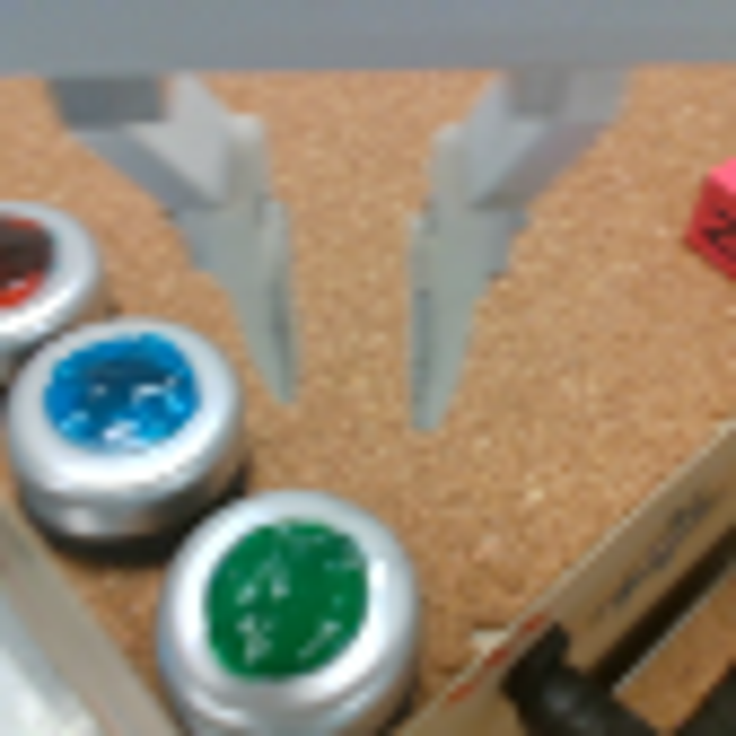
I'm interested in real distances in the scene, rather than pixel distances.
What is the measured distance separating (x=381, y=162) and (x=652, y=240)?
11.9 centimetres

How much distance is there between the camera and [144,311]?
34.4 centimetres

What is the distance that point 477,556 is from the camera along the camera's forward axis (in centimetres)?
28.1

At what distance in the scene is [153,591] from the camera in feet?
0.89

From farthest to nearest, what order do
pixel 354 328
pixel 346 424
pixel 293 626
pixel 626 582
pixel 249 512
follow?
1. pixel 626 582
2. pixel 354 328
3. pixel 346 424
4. pixel 249 512
5. pixel 293 626

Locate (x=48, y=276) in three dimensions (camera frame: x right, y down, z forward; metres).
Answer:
(-0.106, -0.030, 0.301)

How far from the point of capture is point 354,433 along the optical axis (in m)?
0.31

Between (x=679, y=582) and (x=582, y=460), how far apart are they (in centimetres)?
26.1

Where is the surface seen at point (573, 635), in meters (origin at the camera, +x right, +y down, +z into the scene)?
(0.079, 0.106, 0.370)

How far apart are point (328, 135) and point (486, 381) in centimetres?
15.2

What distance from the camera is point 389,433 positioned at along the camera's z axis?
0.31 m

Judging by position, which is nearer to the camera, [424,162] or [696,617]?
[424,162]

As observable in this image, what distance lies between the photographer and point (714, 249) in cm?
35.7

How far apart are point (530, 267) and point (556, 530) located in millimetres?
116

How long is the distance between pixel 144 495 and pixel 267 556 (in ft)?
0.14

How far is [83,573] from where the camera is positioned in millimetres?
274

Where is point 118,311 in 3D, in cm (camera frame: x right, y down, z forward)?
(-9.6, -2.2, 34.3)

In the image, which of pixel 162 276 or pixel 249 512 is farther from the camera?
pixel 162 276

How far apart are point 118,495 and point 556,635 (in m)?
0.15

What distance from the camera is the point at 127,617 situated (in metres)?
0.27

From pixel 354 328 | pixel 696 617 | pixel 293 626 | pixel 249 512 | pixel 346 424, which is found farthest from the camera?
pixel 696 617

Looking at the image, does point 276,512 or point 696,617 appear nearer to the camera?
point 276,512

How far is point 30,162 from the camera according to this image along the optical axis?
1.303 feet
